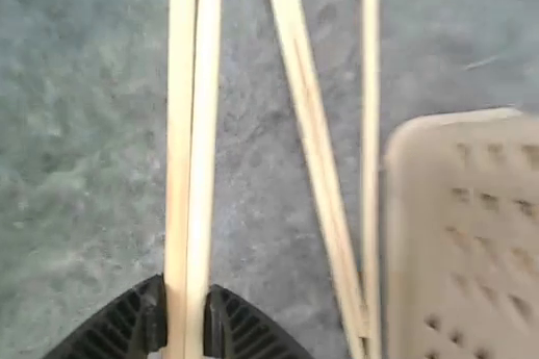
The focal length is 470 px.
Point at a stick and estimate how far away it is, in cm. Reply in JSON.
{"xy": [342, 258], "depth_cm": 20.3}
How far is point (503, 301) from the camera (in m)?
0.147
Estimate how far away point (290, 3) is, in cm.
18.1
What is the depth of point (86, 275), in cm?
19.3
